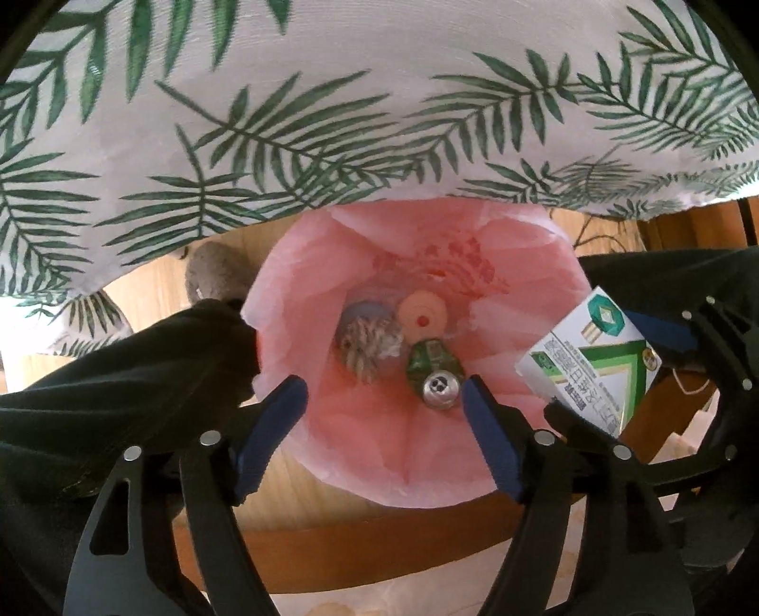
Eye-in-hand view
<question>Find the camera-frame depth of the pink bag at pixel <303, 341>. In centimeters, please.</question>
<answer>Depth: 24.5 cm.</answer>
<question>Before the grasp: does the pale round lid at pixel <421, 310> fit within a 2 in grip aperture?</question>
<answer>No.</answer>
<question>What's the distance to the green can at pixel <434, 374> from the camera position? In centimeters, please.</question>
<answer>Looks like 38.9 cm.</answer>
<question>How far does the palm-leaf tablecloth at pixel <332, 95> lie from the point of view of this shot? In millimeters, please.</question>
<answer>About 76 mm from the camera.</answer>
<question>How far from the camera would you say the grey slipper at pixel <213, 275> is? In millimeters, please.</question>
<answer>About 419 mm from the camera.</answer>
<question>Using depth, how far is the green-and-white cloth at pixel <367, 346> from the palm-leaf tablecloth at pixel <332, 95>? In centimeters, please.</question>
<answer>Somewhere around 38.0 cm.</answer>
